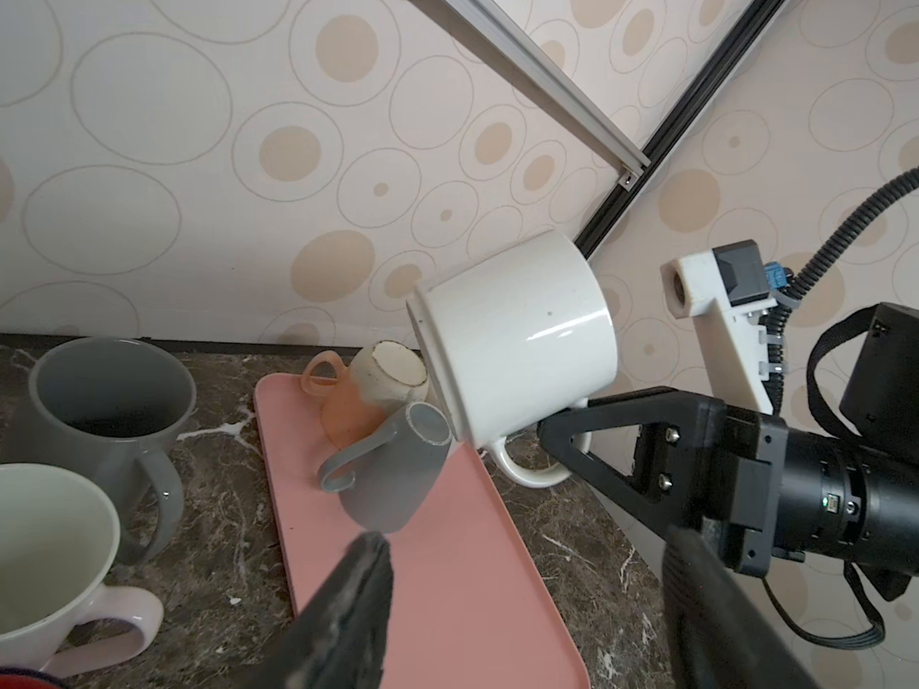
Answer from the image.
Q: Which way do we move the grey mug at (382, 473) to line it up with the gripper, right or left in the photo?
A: Right.
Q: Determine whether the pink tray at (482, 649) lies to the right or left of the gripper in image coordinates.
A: Left.
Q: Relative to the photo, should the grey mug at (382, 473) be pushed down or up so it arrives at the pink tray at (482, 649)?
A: Down.
